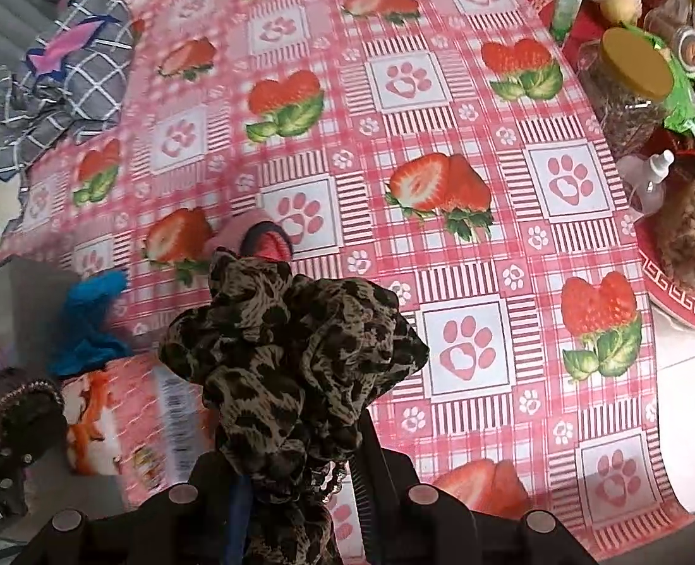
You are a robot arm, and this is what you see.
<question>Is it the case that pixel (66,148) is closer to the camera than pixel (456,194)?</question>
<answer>no</answer>
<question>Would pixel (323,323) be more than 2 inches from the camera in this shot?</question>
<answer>yes</answer>
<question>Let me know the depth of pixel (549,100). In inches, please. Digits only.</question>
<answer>12.1</answer>
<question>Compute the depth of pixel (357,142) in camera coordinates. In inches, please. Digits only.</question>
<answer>13.1</answer>
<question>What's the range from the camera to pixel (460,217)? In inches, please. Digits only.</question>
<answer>12.0</answer>
